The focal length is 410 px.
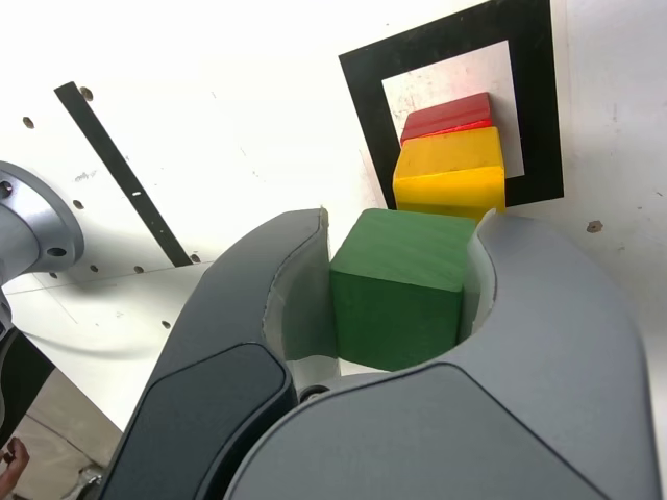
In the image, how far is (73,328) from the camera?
44.1 centimetres

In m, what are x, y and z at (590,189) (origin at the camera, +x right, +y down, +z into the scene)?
(0.139, -0.033, 0.216)

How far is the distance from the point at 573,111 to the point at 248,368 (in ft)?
0.669

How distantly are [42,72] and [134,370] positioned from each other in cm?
32.4

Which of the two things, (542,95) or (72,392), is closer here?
(542,95)

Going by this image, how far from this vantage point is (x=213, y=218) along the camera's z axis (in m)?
0.296

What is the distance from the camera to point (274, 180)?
26.4cm

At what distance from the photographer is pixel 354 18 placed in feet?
0.648

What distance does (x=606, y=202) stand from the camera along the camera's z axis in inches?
8.60

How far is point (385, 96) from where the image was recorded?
0.216 meters

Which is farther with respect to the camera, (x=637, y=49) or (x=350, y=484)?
(x=637, y=49)

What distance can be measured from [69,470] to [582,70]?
374.5cm

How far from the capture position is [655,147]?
0.197 metres

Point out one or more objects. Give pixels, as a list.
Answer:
- green cube (396, 289)

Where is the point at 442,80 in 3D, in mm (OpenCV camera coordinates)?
(57, -86, 204)

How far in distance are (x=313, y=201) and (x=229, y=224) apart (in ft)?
0.229

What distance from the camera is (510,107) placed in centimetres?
20.3
